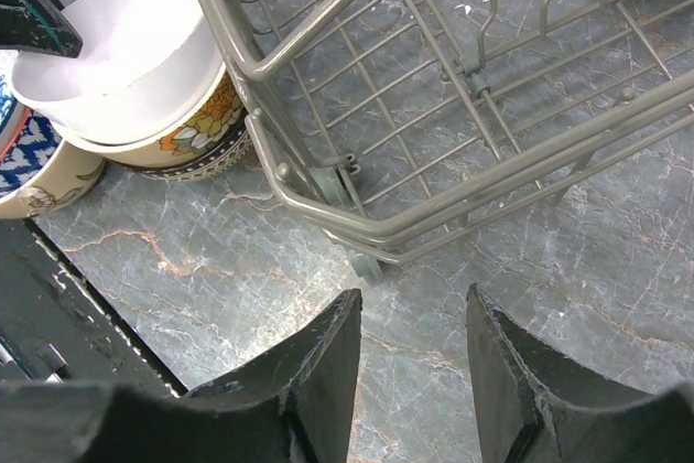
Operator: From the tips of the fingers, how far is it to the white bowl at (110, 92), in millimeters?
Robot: About 182mm straight-line.
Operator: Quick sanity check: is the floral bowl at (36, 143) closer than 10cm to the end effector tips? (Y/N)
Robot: N
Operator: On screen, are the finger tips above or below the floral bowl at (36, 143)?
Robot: In the image, the finger tips are below the floral bowl at (36, 143).
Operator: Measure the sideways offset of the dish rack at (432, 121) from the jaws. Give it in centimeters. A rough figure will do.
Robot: That's 1cm to the right.
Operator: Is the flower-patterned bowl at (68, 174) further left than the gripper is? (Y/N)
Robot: Y
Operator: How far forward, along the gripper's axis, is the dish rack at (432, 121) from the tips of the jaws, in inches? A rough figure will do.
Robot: Roughly 8in.
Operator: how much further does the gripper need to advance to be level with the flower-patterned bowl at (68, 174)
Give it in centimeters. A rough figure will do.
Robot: About 14cm.
